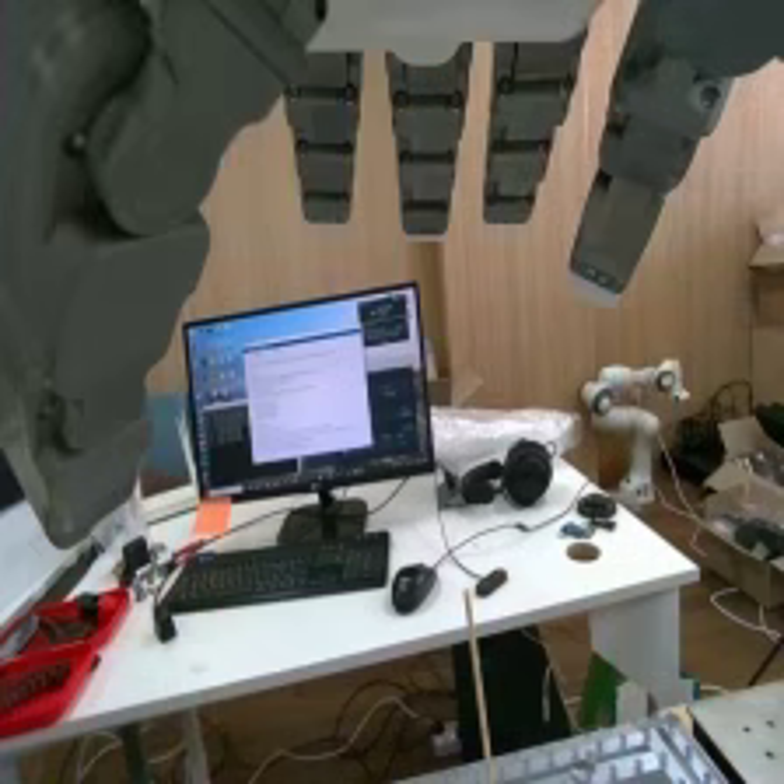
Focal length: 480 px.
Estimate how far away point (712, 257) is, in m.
2.902
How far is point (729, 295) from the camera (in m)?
2.945
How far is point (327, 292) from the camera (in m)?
2.772
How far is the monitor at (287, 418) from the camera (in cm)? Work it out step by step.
True size ≈ 52.3 cm
Endpoints: (195, 428), (425, 405)
Size in pixels = √((425 − 195)² + (428 − 405)²) = 231 px
Depth = focal length × true size ÷ size in pixels = 480 × 52.3 ÷ 231 = 108.7 cm
